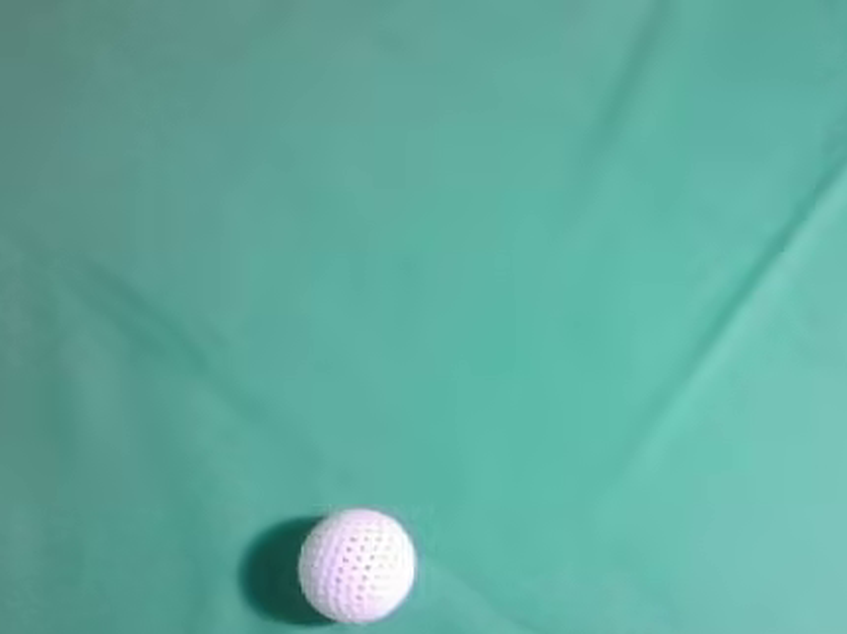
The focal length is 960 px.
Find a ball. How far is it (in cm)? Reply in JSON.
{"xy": [359, 566], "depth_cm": 31.8}
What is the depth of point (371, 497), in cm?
36.0
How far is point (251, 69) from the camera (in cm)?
38.4
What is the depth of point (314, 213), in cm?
37.6
